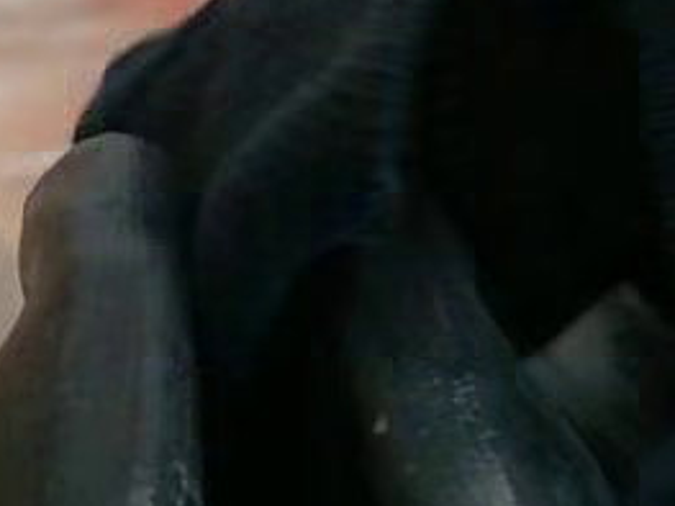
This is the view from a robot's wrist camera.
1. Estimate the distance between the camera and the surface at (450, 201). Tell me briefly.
Its depth is about 80 millimetres.
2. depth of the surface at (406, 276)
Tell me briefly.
I'd say 69 millimetres.
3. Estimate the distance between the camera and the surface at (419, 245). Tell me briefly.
I'd say 72 millimetres.
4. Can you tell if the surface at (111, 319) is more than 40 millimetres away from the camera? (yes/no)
yes
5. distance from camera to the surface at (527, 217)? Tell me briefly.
Looks like 82 millimetres.
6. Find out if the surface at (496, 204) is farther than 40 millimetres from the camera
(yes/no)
yes
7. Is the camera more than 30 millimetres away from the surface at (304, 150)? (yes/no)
yes
